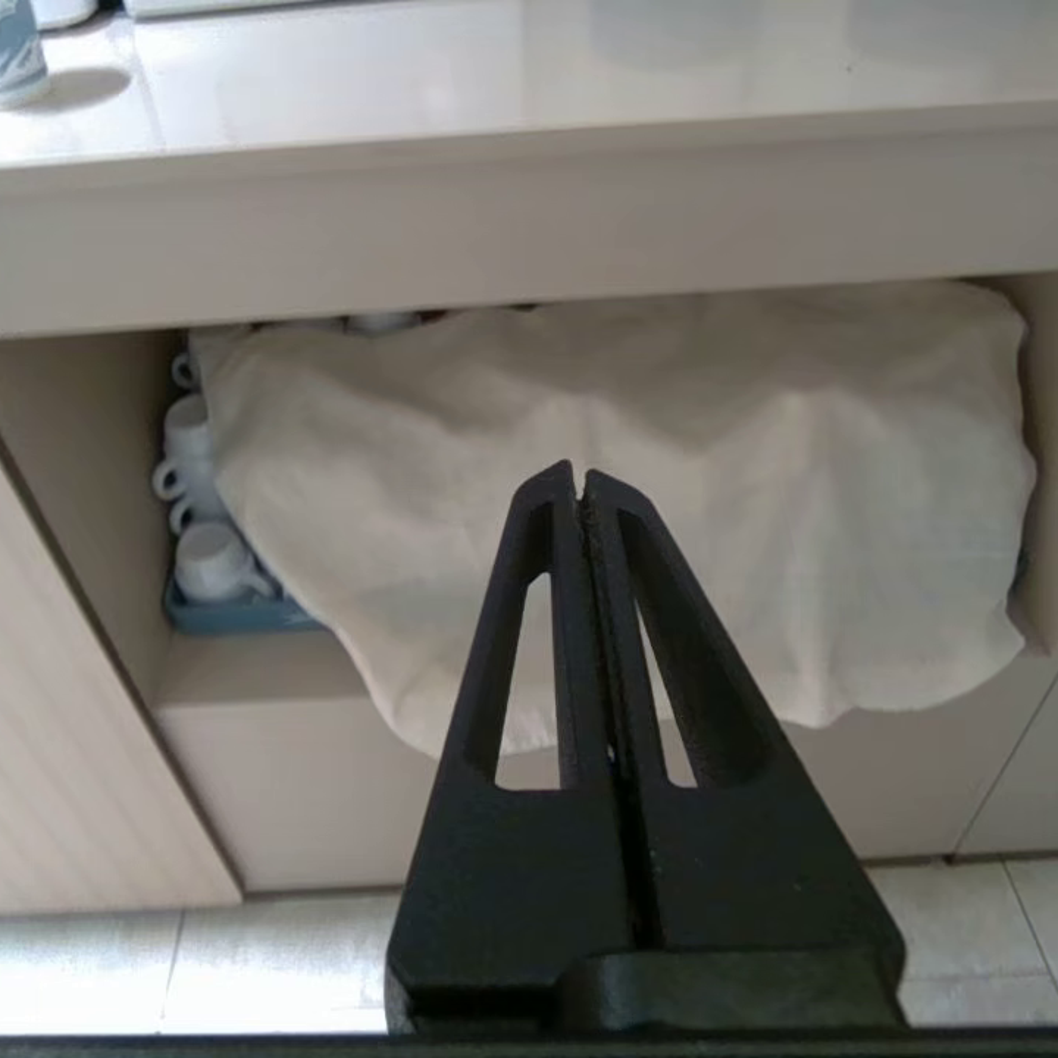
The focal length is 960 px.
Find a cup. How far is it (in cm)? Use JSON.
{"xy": [218, 570], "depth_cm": 87.2}
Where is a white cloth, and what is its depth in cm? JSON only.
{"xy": [805, 413], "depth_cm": 77.0}
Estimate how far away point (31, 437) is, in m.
0.671
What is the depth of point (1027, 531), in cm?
85.2
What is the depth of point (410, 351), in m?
0.858
